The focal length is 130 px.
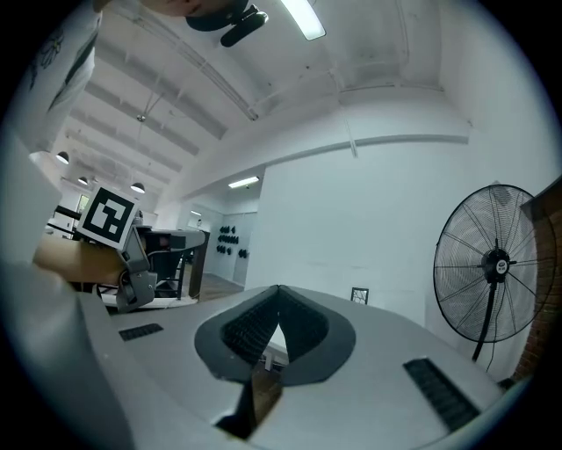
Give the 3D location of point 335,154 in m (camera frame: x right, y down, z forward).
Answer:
(0.533, -0.664, 1.167)

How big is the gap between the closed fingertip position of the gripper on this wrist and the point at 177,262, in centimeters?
19.6

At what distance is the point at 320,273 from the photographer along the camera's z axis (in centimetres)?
94.2

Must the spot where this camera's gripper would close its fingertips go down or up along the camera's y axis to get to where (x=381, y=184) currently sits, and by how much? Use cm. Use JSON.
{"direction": "up", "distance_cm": 35.2}

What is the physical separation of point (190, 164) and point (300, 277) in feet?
15.30

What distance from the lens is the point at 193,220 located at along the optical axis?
4151mm

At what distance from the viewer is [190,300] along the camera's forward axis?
1.69m

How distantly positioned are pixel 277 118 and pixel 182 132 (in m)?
2.70

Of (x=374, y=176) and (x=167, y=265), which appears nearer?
(x=167, y=265)

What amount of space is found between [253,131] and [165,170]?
4.32m

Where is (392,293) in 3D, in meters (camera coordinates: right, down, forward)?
(0.729, 0.473, 0.651)

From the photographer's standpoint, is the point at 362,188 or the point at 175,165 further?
the point at 175,165

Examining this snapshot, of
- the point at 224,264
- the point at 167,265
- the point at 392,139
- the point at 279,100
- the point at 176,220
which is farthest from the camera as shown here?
the point at 224,264

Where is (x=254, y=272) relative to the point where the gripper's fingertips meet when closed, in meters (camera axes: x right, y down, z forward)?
(-0.266, 0.447, 1.148)

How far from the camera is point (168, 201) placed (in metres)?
3.98

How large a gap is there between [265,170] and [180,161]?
409.7 centimetres

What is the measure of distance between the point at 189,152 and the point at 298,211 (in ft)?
13.08

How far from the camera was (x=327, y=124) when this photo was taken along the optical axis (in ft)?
4.11

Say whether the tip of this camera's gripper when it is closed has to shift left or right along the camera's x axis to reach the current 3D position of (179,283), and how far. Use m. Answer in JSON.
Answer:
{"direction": "left", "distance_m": 1.590}

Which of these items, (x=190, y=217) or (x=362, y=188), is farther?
(x=190, y=217)

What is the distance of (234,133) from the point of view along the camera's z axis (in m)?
2.46

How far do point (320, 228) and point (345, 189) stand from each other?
1.305 feet

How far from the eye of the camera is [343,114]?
3.871ft

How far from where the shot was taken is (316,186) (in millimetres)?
1177

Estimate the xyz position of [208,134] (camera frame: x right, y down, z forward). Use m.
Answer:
(-1.802, -2.143, 2.678)

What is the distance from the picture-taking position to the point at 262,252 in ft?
4.15

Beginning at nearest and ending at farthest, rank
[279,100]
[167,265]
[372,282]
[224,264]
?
[167,265] < [372,282] < [279,100] < [224,264]
